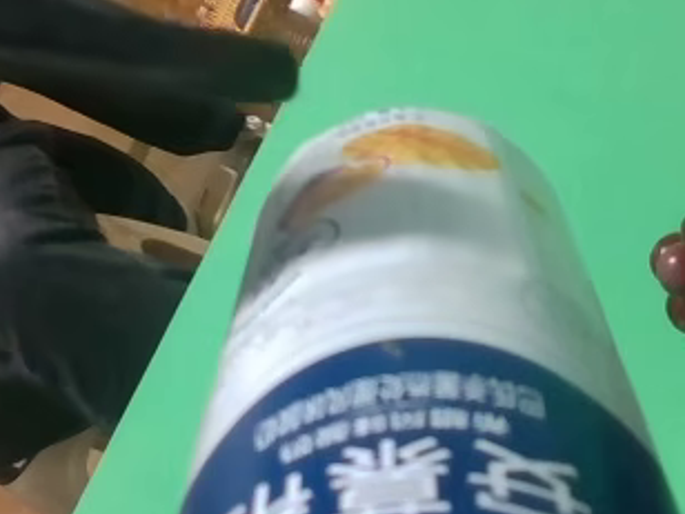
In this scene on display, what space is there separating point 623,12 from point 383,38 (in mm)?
160

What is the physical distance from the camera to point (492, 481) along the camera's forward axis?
101mm

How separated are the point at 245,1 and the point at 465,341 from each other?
1.005m

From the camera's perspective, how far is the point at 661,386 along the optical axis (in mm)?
400

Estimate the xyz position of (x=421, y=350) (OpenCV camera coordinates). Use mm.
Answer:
(7, 8, 115)

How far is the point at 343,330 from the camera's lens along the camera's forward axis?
12.2 cm

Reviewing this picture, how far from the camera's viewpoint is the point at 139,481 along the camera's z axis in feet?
2.133

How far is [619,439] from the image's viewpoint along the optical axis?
0.371 feet

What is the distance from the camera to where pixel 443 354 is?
0.115m

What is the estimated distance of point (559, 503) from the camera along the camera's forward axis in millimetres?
101

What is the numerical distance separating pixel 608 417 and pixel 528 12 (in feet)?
1.474

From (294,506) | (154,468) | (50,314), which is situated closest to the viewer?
(294,506)

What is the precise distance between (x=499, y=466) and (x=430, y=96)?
1.579 feet

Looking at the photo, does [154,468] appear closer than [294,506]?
No

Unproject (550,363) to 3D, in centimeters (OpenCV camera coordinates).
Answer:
(1.8, 0.9, 11.8)

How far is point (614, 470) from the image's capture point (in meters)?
0.109

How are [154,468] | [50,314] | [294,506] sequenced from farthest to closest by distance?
[50,314] > [154,468] > [294,506]

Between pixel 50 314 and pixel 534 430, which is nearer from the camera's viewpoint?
pixel 534 430

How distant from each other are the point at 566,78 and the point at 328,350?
15.92 inches

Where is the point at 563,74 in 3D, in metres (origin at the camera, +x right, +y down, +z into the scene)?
(0.084, -0.069, 0.509)

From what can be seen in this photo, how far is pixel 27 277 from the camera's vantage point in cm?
97.9

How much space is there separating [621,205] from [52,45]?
0.320 meters
